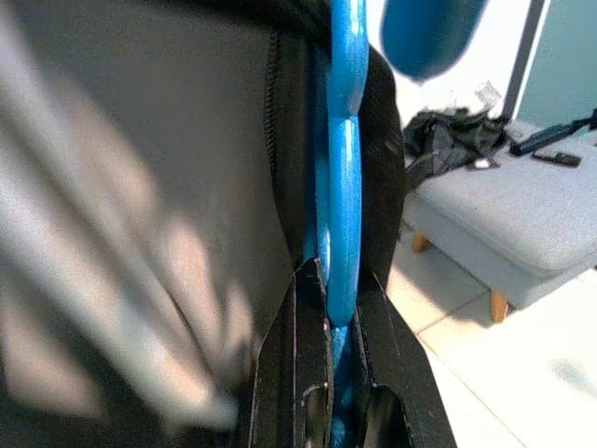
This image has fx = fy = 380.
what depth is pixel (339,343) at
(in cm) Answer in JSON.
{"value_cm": 7.7}
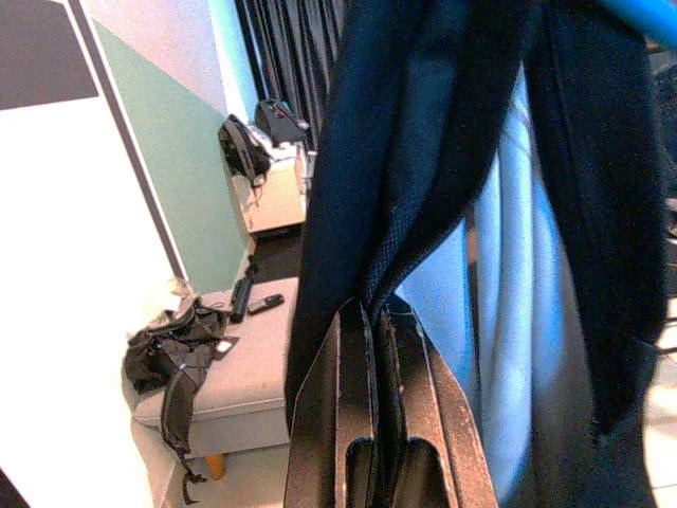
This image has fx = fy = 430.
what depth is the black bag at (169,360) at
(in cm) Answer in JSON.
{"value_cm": 97.2}
